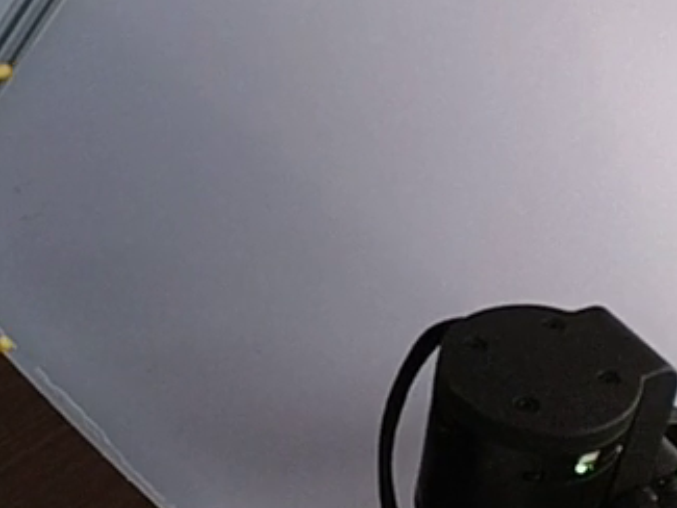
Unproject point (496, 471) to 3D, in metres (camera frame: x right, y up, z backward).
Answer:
(0.041, -0.055, -0.170)

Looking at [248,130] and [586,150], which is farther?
[248,130]

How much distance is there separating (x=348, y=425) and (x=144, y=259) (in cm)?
25.2

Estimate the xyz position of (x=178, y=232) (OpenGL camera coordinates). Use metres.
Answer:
(-0.152, 0.020, -0.656)

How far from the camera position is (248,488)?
0.661 m

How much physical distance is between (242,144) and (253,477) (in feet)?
1.053

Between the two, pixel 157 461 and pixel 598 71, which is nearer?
pixel 598 71

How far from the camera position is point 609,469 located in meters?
0.180

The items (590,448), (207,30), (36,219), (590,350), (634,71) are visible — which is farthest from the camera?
(36,219)

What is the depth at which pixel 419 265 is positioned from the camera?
62.0 cm

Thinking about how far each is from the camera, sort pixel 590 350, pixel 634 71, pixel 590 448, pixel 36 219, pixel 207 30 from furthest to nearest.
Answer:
pixel 36 219, pixel 207 30, pixel 634 71, pixel 590 350, pixel 590 448

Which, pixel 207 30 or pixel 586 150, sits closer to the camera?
pixel 586 150

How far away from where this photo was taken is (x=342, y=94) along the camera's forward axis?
2.036 ft

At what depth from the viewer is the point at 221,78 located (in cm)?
63.8

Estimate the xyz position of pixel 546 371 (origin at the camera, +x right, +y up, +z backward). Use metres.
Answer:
(0.056, -0.032, -0.183)

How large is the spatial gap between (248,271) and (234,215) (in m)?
0.054

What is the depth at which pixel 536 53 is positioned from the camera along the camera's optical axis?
590 millimetres

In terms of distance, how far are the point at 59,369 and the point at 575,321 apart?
614mm

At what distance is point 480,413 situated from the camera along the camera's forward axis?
168 mm

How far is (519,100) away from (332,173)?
0.180 m

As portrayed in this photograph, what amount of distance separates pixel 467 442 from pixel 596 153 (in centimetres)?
47.8

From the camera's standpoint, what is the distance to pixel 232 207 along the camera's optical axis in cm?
64.5

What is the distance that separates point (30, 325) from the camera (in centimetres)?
69.2
